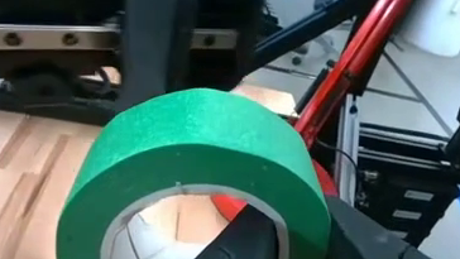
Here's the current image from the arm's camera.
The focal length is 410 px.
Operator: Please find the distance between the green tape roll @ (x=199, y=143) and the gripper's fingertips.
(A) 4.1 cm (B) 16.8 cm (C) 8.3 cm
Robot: (A) 4.1 cm
